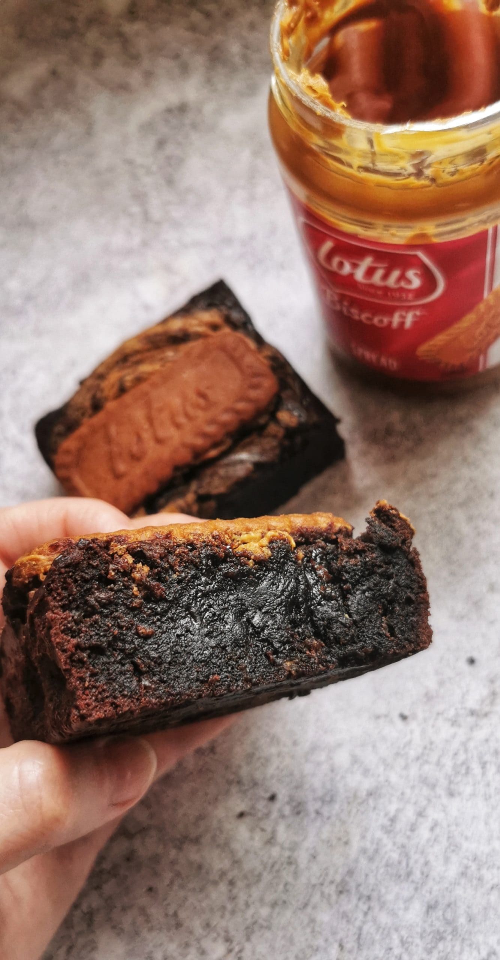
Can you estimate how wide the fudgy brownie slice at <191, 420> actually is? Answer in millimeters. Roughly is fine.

70

